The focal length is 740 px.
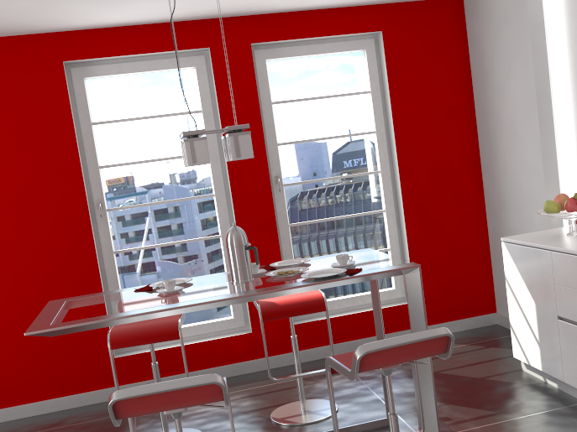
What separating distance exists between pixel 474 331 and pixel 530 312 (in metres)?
1.45

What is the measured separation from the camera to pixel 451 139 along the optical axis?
5788 millimetres

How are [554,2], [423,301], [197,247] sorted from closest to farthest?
[423,301] → [554,2] → [197,247]

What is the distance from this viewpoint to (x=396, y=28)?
566 cm

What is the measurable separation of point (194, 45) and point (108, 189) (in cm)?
120

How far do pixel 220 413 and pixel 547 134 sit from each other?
111 inches

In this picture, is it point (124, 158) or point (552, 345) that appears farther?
point (124, 158)

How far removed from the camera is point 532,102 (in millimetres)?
4947

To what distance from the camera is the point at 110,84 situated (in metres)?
5.42

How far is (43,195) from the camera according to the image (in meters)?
5.26

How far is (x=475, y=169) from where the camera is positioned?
5838 millimetres

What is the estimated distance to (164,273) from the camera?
556cm

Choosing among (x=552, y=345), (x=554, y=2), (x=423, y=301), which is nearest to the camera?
(x=423, y=301)

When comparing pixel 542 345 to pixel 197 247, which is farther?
pixel 197 247

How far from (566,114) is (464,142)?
101 centimetres

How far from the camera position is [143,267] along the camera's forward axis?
18.1ft

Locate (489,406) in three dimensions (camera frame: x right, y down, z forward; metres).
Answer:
(1.15, 1.09, 4.17)

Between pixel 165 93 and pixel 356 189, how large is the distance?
5.24ft

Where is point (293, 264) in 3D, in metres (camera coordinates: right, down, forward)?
(0.03, 0.25, 3.79)

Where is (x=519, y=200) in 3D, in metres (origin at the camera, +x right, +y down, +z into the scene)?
(1.67, -0.12, 5.30)

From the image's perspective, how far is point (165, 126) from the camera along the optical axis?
5.51 m

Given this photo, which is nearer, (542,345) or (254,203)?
(542,345)

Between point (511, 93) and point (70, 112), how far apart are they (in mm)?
3068
